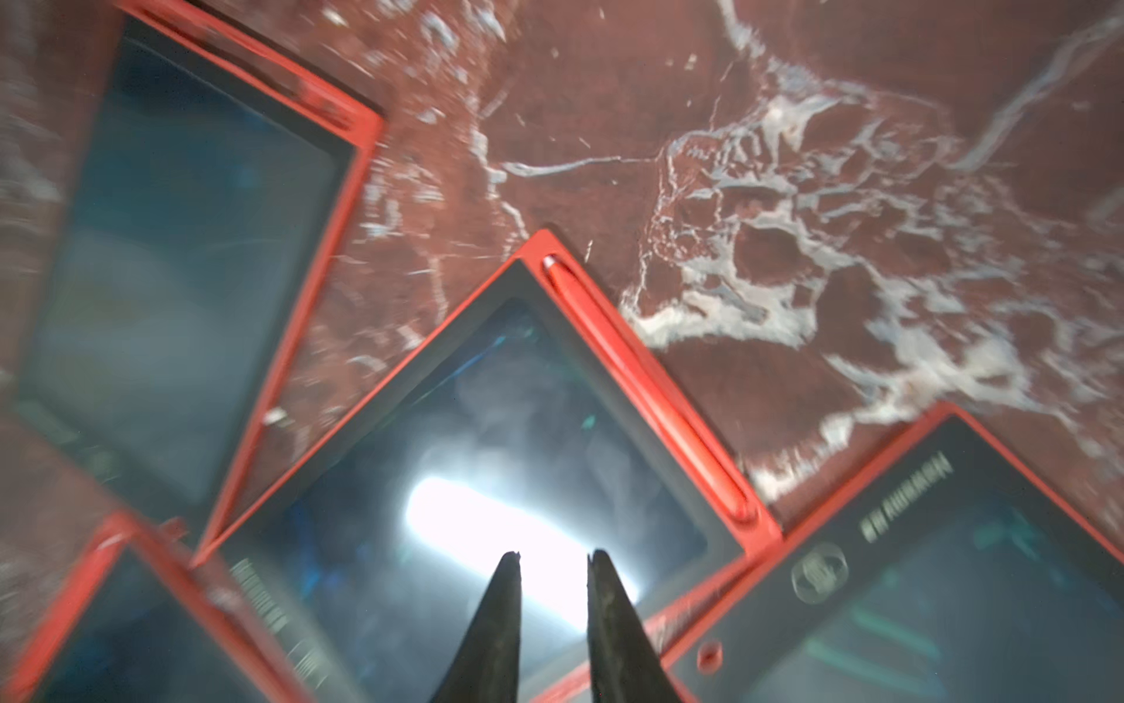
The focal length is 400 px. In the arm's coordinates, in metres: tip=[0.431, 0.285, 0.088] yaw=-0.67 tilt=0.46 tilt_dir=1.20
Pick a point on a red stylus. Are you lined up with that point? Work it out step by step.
Red stylus: at (644, 389)
Spot straight below the gripper: (578, 476)
Offset right in the image: about 0.025 m
Offset up in the image: about 0.034 m
Image right, in the arm's axes = (cos(yaw), sin(yaw)) = (cos(-0.67), sin(-0.67)) = (0.784, -0.621)
Image up, in the arm's axes = (-sin(yaw), cos(yaw)) = (0.621, 0.784)
Move = offset right * image right + offset up * image up = 0.025 * (0.784, -0.621) + 0.034 * (0.621, 0.784) = (0.041, 0.011) m
Target = tip + move = (0.431, 0.285) + (0.041, 0.011) = (0.472, 0.296) m
Length of the move = sqrt(0.041^2 + 0.011^2) = 0.042 m
Lined up (within 0.02 m)? 0.042 >= 0.02, so no
